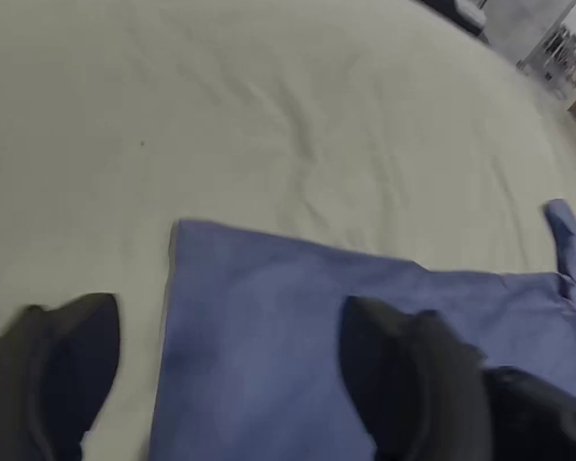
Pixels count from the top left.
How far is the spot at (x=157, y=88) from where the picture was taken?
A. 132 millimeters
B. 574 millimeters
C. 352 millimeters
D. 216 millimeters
D
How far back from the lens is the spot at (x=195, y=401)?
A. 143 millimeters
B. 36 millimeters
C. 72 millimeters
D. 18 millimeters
A
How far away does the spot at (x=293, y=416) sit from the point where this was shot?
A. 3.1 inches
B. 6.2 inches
B
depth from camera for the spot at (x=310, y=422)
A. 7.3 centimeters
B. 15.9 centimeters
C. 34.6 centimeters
B
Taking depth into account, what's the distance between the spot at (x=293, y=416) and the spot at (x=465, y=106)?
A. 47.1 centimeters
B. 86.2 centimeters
A
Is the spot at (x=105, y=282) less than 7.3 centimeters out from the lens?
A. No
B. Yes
A
